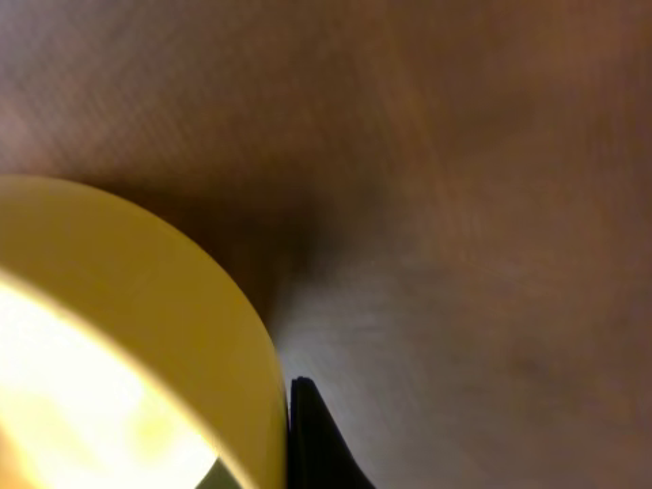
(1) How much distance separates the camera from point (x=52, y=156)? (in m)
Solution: About 0.092 meters.
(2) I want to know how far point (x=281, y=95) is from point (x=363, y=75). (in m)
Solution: About 0.018 meters.
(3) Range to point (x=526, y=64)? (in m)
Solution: About 0.096 meters.
